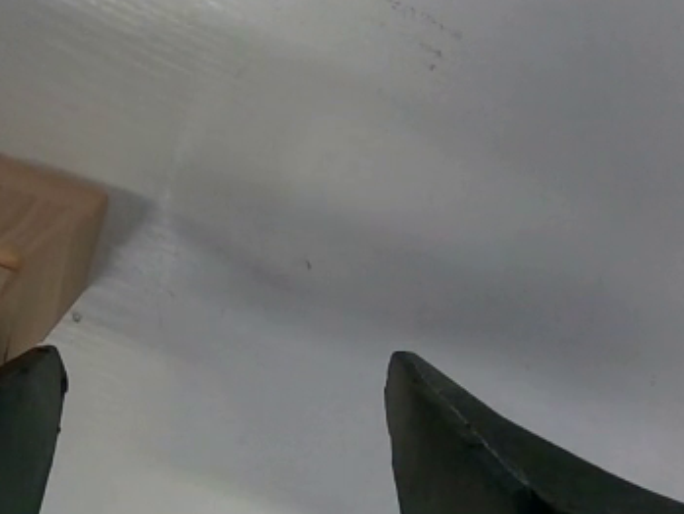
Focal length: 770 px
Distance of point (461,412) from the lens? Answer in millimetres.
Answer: Around 110mm
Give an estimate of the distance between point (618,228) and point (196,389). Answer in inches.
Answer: Around 4.5in
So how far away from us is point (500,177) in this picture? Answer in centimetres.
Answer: Around 18.6cm
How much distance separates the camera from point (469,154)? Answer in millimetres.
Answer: Around 184mm
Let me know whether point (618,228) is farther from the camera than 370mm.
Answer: No
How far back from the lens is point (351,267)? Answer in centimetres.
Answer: Around 19.4cm
